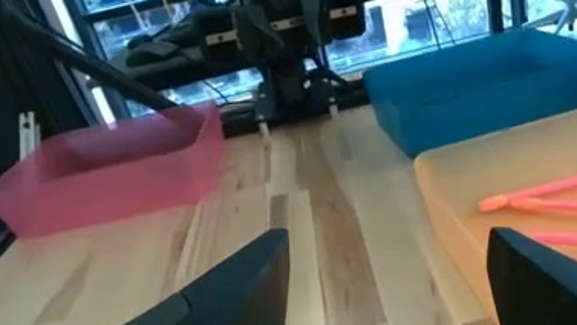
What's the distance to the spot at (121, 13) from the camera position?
377.3 centimetres
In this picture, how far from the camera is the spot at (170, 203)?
60.2 centimetres
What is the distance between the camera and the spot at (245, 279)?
8.1 centimetres
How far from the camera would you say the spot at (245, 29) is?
55.1 centimetres
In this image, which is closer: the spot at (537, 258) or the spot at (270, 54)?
The spot at (537, 258)
